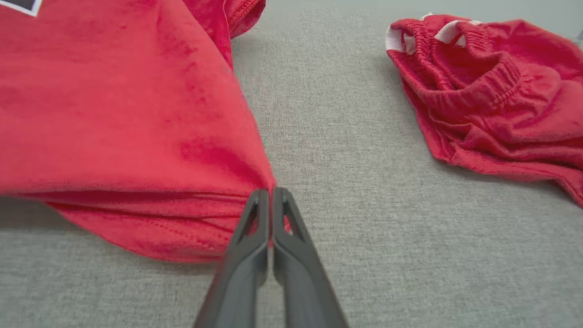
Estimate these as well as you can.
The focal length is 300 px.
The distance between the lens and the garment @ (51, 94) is 13.0 centimeters.
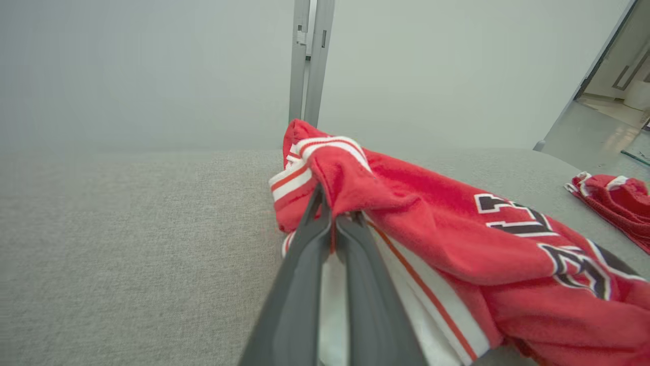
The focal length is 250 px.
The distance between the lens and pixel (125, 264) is 17.6 centimeters.
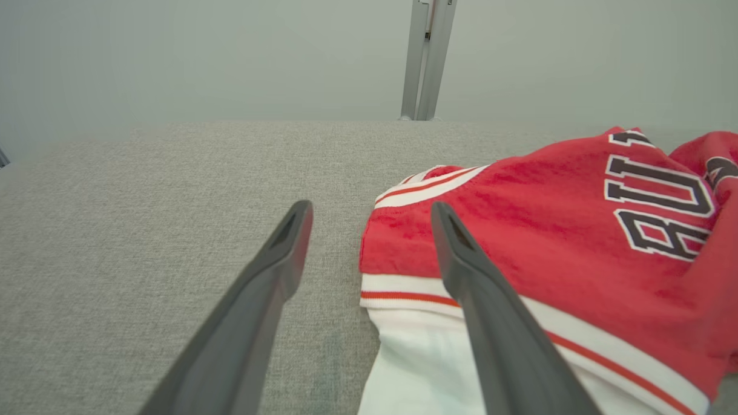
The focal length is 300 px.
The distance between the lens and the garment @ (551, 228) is 16.8 centimeters.
